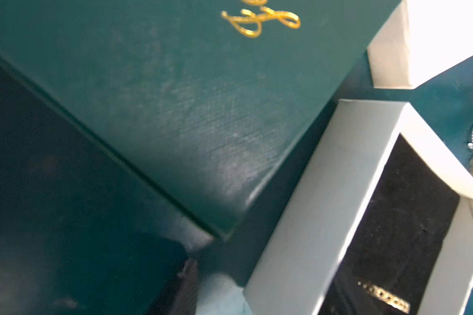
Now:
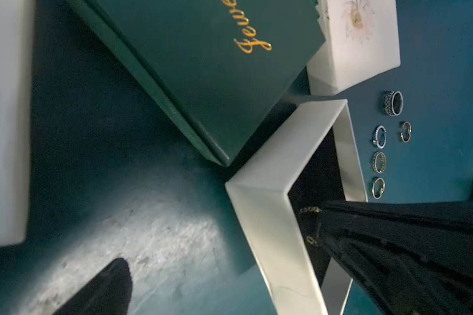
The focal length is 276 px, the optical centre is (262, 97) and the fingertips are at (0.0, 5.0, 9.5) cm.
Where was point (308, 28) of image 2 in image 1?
out of view
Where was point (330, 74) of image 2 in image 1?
[406, 56]
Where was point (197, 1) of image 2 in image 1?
out of view
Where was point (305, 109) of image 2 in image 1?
[352, 115]
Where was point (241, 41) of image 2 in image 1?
[238, 16]
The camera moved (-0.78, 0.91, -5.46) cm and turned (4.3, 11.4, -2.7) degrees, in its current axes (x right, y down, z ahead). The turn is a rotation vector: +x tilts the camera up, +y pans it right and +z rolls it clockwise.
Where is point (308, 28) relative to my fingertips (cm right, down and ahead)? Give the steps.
Match in image 1: out of view, so can't triangulate
Depth ≈ 13.8 cm
Right of the camera ≈ 2.3 cm
Down from the camera ≈ -3.2 cm
From the fingertips = (right, down, depth) − fingertips = (2.3, -3.2, 13.8) − (0.0, 5.0, 9.5) = (2.3, -8.2, 4.3) cm
Between the fingers? no
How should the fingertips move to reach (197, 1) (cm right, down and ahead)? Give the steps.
Match in image 1: out of view, so can't triangulate
Depth ≈ 10.2 cm
Right of the camera ≈ -2.4 cm
Down from the camera ≈ -3.3 cm
From the fingertips = (right, down, depth) − fingertips = (-2.4, -3.3, 10.2) − (0.0, 5.0, 9.5) = (-2.4, -8.3, 0.7) cm
Between the fingers? no
